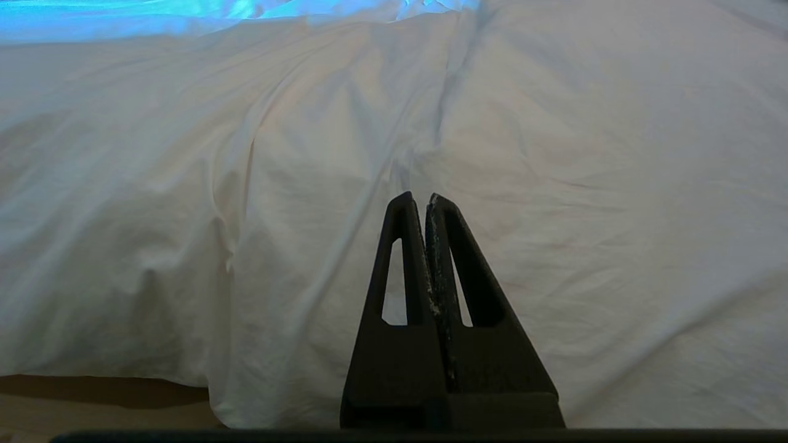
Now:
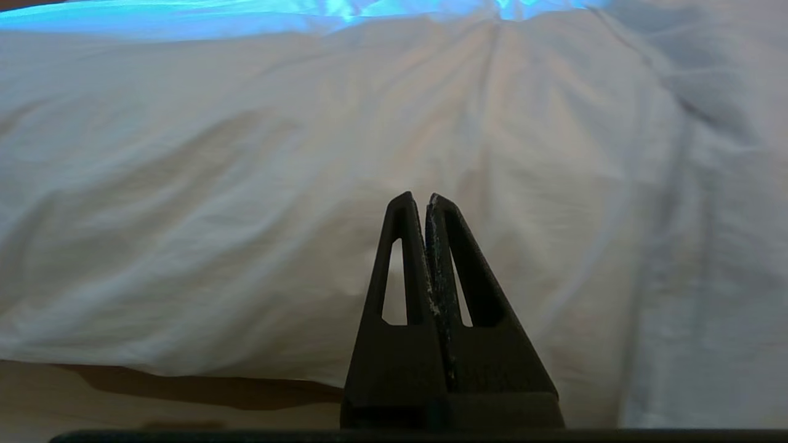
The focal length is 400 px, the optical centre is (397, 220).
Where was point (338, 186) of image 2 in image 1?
[107, 187]
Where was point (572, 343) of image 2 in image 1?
[330, 338]
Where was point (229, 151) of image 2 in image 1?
[27, 154]
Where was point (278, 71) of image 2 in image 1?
[100, 74]
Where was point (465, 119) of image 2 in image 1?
[247, 121]
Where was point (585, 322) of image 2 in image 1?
[337, 318]
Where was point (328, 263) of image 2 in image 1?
[100, 261]
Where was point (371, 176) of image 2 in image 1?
[137, 178]
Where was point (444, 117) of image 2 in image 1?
[227, 120]
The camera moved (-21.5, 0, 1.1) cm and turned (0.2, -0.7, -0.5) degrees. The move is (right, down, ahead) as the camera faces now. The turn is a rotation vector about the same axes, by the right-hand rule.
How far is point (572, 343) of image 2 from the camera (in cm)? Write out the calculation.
Match in image 1: (330, 338)
Lens distortion: small
With the camera's turn undone = (330, 338) rotated by (-0.2, 0.7, 0.5) degrees = (334, 339)
Disparity in x = 334 − 572 = -238 px
Pixels from centre = 334 − 397 = -63 px
Depth = (focal length × move right − pixels from centre × move ahead) / disparity = (400 × (-21.5) − (-63) × 1.1) / (-238) = (-8600 − (-69.3)) / (-238) = -8530.7 / (-238) = 35.8 cm
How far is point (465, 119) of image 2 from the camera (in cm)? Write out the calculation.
Match in image 1: (247, 121)
Lens distortion: small
With the camera's turn undone = (247, 121) rotated by (-0.2, 0.7, 0.5) degrees = (254, 122)
Disparity in x = 254 − 465 = -211 px
Pixels from centre = 254 − 397 = -143 px
Depth = (focal length × move right − pixels from centre × move ahead) / disparity = (400 × (-21.5) − (-143) × 1.1) / (-211) = (-8600 − (-157.3)) / (-211) = -8442.7 / (-211) = 40.0 cm
